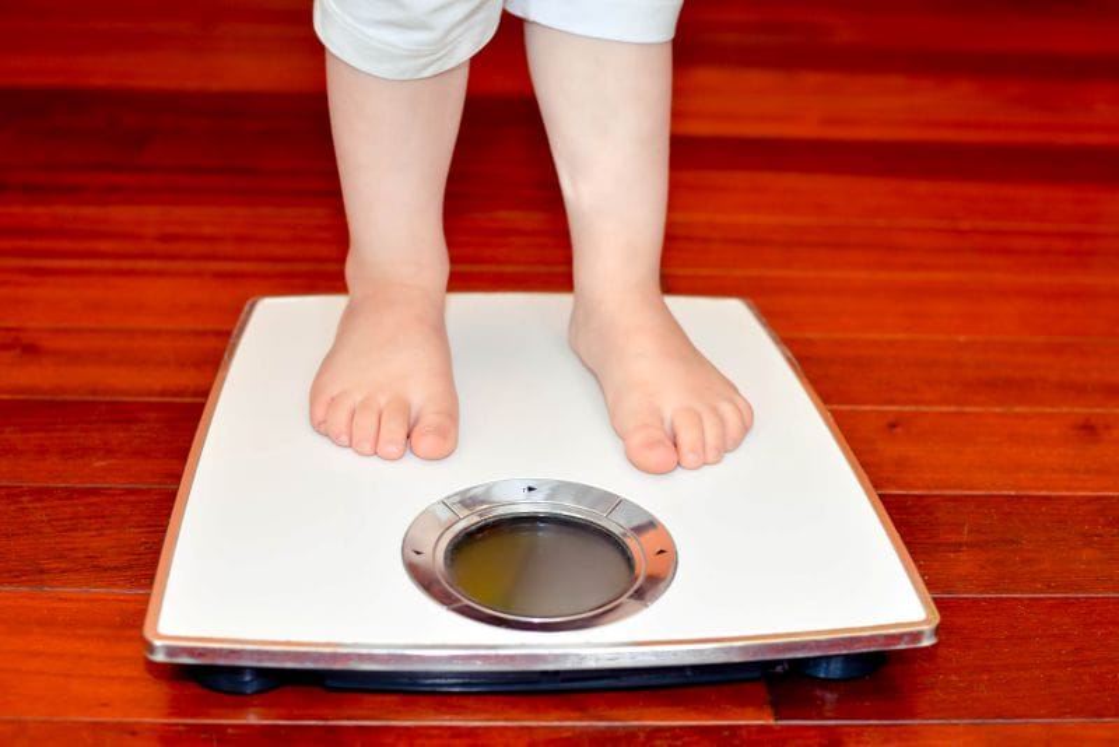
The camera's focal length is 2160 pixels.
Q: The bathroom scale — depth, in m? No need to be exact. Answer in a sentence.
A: The z-distance from the camera to the bathroom scale is 0.89 meters.
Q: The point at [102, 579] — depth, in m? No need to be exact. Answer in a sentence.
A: The z-distance from the camera to the point at [102, 579] is 0.89 meters.
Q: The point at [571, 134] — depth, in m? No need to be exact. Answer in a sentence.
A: The z-distance from the camera to the point at [571, 134] is 0.98 meters.
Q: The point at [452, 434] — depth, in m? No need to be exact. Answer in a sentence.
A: The z-distance from the camera to the point at [452, 434] is 0.93 meters.
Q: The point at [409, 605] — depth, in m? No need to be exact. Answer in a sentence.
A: The z-distance from the camera to the point at [409, 605] is 0.83 meters.
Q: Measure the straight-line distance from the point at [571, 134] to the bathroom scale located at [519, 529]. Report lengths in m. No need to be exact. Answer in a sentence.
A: The Euclidean distance from the point at [571, 134] to the bathroom scale located at [519, 529] measures 0.19 meters.
